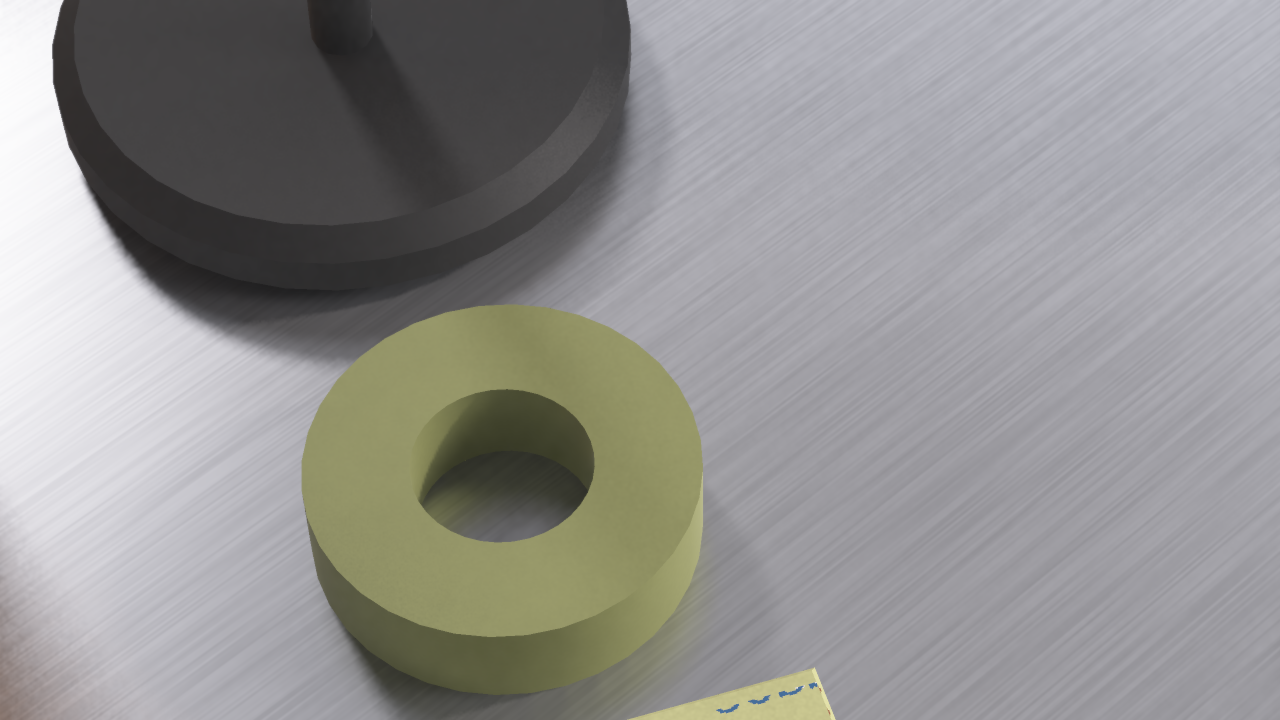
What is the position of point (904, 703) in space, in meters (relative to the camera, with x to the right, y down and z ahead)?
(0.045, 0.058, 0.548)

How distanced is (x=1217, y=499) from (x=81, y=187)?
0.222m

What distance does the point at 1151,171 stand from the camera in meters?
0.616

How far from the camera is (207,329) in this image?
59.6 centimetres

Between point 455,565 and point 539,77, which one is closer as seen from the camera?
point 455,565

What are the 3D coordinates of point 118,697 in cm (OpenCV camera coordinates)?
(-8.9, 5.8, 55.0)

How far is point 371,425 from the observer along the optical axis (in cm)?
56.0

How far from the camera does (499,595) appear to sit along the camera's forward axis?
21.22 inches

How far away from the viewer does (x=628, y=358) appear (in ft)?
1.862

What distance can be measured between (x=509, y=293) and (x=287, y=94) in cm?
5.7

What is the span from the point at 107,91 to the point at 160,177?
2.4cm

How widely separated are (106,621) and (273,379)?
5.8 centimetres

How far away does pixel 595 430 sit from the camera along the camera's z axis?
21.99 inches

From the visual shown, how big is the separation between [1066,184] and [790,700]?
0.495 feet

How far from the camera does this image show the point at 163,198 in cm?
59.4

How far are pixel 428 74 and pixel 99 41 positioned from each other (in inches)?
2.52

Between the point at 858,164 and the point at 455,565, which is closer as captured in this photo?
the point at 455,565

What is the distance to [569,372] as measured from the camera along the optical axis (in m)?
0.566

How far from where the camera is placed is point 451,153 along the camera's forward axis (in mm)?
597

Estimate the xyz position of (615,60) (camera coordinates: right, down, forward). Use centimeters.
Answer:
(-0.5, -5.7, 61.4)

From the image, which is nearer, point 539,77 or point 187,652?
point 187,652
